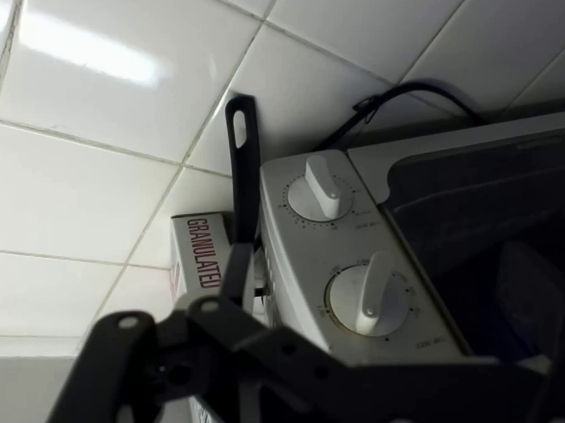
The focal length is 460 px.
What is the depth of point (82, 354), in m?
0.098
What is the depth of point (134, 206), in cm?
33.1
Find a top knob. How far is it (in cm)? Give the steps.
Position in the image: (319, 199)
Edge pixels: (294, 209), (335, 178)
Span in pixels = sqrt((335 - 294)^2 + (209 - 178)^2) = 51 px
Real span ≈ 3.1 cm
Depth = focal length * real span / span in pixels = 460 * 3.1 / 51 = 28.0 cm
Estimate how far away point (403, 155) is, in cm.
32.8
